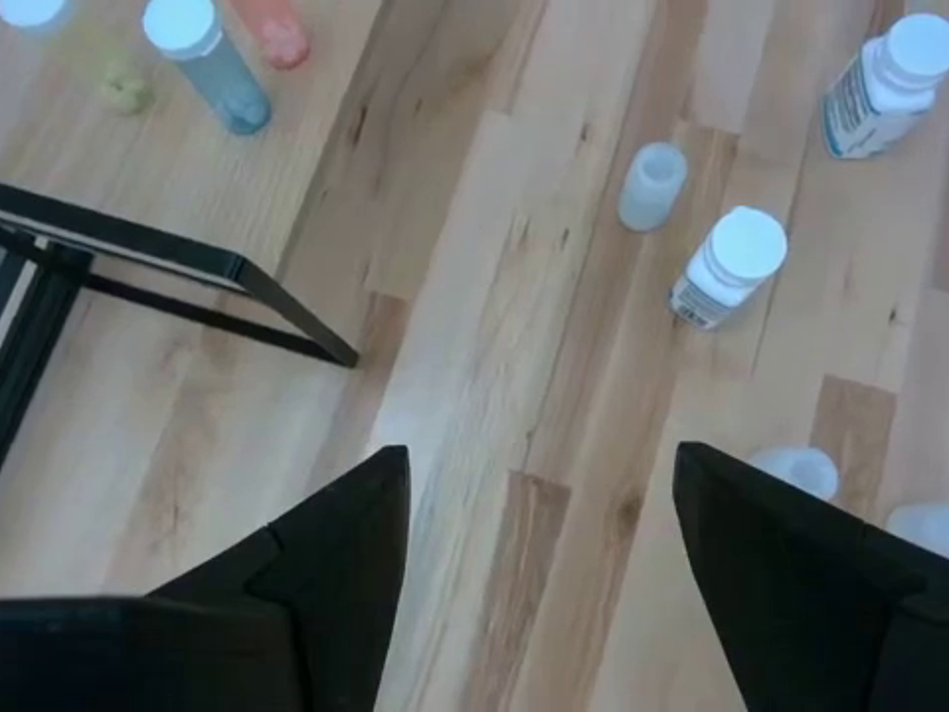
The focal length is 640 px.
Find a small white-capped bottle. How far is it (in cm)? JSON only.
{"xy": [659, 167], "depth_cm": 37.3}
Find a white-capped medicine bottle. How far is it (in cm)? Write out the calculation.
Position in the image: (882, 95)
Opposite edges: (854, 60), (923, 113)
Apparent size = √((923 − 854)² + (113 − 60)²) = 87 px
Physical size ≈ 5.1 cm
Depth = focal length × physical size ÷ apparent size = 640 × 5.1 ÷ 87 = 37.5 cm
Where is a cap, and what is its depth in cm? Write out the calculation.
Position in the image: (192, 32)
Opposite edges: (145, 30), (222, 30)
Apparent size = 222 − 145 = 77 px
Physical size ≈ 2.8 cm
Depth = focal length × physical size ÷ apparent size = 640 × 2.8 ÷ 77 = 23.3 cm
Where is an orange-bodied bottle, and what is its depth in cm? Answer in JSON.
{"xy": [281, 46], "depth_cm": 28.9}
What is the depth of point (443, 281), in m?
0.428
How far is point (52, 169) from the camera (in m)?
0.293
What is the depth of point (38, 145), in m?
0.295
